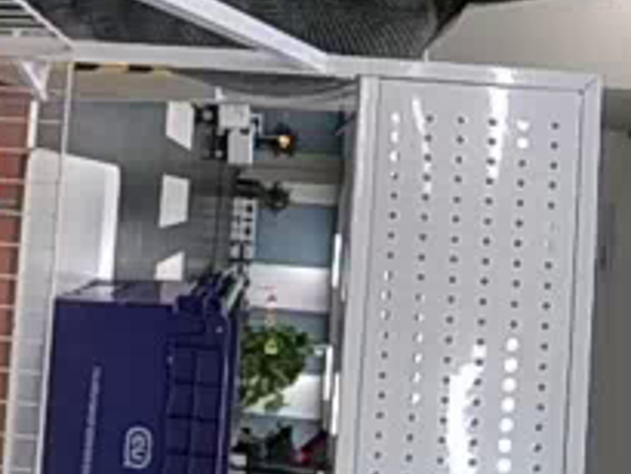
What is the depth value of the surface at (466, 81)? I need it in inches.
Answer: Approx. 22.0 inches
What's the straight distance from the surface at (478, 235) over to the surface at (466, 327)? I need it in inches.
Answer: Approx. 3.0 inches
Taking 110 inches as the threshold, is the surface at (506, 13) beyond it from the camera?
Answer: No
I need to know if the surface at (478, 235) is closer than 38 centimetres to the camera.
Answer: No
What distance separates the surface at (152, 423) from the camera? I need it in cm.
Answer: Approx. 119.1 centimetres
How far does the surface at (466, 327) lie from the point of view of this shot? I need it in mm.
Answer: Approx. 568 millimetres
